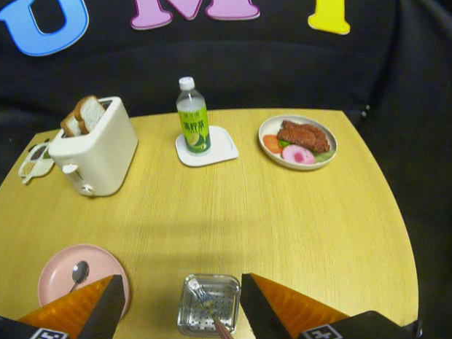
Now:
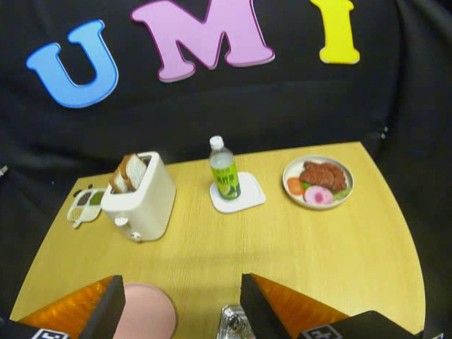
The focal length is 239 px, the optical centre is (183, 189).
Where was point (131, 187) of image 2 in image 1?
[85, 130]
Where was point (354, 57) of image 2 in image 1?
[344, 29]
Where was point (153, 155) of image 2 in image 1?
[114, 100]
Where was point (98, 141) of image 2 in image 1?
[59, 93]
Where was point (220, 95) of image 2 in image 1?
[196, 47]
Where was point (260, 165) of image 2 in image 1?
[234, 121]
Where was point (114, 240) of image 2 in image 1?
[64, 197]
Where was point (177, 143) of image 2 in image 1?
[145, 95]
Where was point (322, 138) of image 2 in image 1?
[303, 104]
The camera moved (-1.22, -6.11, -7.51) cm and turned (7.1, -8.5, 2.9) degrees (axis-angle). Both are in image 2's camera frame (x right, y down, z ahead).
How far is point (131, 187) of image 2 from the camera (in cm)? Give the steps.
In image 1: (85, 130)
Lens distortion: too large to triangulate
Depth ≈ 56.8 cm
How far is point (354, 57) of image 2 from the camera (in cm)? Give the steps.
In image 1: (344, 29)
Lens distortion: too large to triangulate
Depth ≈ 49.7 cm
